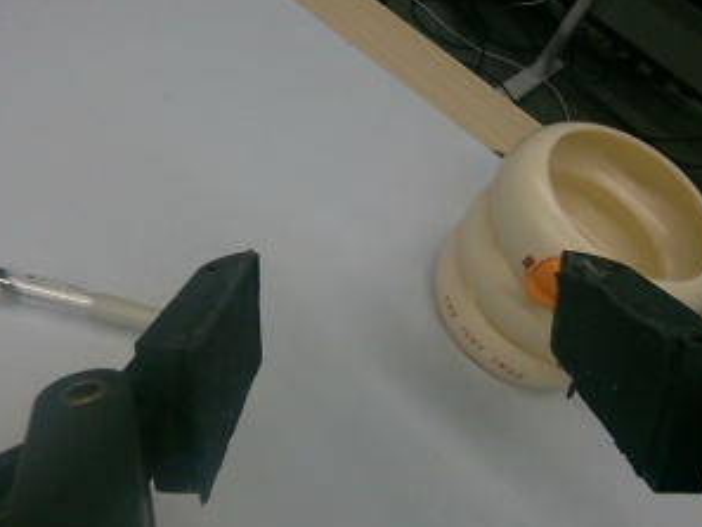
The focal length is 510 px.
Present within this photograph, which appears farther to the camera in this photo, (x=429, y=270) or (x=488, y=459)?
(x=429, y=270)

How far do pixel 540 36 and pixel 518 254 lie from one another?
1779 millimetres

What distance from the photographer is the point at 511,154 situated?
8.32 inches

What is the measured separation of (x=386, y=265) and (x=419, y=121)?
12.2 cm

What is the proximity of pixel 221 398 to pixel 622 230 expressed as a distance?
0.738 feet

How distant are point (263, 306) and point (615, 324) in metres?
0.18

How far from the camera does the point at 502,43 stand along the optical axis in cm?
162.2

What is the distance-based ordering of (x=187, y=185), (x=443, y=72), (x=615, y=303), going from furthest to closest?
(x=443, y=72), (x=187, y=185), (x=615, y=303)

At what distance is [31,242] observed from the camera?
232 mm

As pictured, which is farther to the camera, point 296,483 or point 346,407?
point 346,407

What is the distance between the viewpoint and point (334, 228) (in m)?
0.28

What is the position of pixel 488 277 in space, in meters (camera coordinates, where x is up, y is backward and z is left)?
(-0.006, -0.217, -0.058)

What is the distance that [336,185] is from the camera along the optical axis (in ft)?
0.98

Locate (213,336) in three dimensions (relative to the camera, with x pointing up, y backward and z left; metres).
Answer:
(-0.011, -0.074, 0.020)

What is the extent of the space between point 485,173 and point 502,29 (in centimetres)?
156.4

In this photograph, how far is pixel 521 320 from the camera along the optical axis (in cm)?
21.2

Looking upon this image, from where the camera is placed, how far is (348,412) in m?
0.23

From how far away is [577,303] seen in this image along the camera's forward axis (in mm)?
91

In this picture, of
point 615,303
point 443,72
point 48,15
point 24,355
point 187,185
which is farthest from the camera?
point 443,72

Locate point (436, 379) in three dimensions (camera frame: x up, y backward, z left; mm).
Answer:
(-56, -250, -42)

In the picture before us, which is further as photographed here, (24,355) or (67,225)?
(67,225)

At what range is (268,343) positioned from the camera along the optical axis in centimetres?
23.7

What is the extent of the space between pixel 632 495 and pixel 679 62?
129.1cm
